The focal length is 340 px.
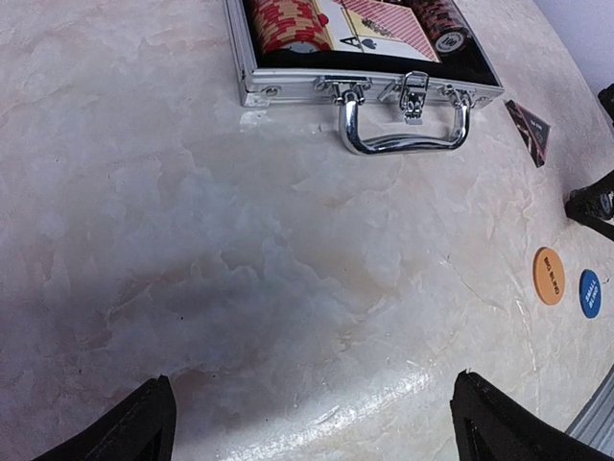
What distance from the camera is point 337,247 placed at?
0.598 feet

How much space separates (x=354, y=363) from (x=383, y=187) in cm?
10.4

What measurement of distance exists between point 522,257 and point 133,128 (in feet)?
0.925

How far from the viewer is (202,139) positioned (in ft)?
0.570

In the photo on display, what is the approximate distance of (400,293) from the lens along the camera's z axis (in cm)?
18.8

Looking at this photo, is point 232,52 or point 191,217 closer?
point 191,217

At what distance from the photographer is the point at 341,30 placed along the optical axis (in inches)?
7.59

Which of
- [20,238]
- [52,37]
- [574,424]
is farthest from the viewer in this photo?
[574,424]

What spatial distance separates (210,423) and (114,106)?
176mm

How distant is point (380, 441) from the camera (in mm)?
162

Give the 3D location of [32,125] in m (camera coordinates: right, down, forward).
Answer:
(-0.159, -0.061, 0.143)

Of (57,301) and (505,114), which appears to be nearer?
(57,301)

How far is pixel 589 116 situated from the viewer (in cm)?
36.3

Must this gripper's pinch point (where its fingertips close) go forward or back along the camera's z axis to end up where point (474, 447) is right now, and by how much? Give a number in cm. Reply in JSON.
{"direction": "back", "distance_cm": 1.8}

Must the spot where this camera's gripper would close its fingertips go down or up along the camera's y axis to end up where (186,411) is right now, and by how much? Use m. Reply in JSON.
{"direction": "down", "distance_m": 0.035}

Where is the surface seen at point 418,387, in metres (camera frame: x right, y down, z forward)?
(0.065, 0.091, 0.176)

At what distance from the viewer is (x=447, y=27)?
0.704 feet

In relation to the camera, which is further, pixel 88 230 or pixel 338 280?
pixel 338 280

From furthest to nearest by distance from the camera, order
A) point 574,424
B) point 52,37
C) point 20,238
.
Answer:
point 574,424, point 52,37, point 20,238

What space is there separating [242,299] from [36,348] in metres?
0.110

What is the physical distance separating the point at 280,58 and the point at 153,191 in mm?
95

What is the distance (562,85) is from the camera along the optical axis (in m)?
0.351

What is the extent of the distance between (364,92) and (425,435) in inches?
8.41

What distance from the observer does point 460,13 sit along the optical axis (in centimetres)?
23.6

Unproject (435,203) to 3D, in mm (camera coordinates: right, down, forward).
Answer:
(83, -18, 212)

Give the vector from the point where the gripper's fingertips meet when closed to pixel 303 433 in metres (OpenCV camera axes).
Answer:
(-0.003, 0.052, 0.057)

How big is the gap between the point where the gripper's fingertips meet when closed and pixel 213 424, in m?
0.078
